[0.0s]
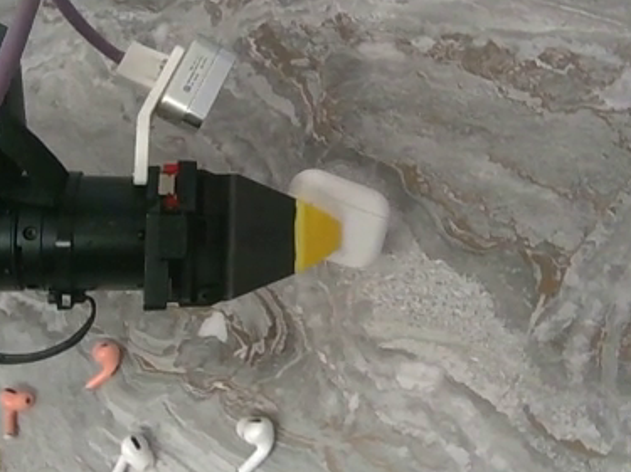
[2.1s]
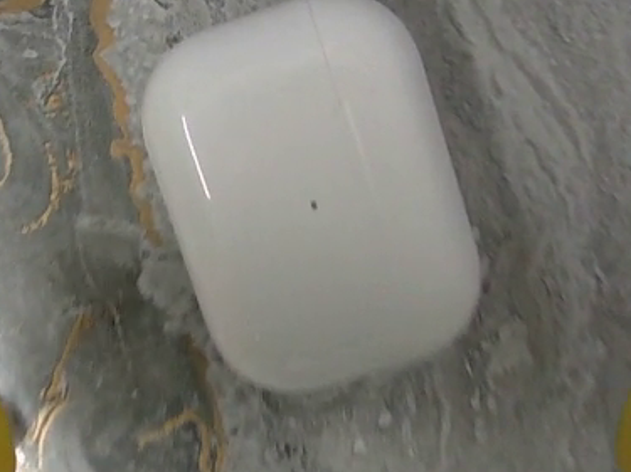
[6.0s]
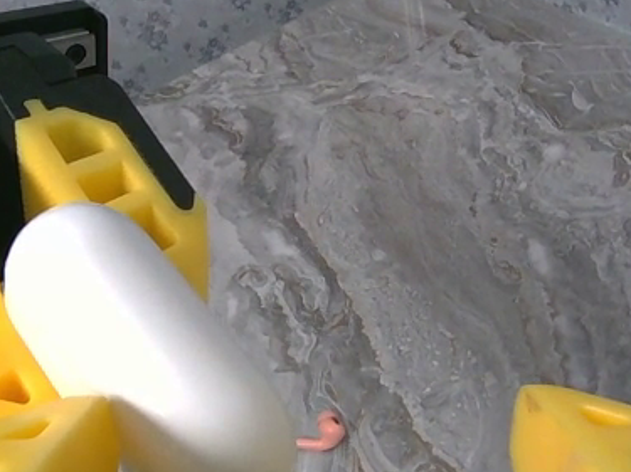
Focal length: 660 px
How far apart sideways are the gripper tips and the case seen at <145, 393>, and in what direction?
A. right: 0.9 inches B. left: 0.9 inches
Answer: B
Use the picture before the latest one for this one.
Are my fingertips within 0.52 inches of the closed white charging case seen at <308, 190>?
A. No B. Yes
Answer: A
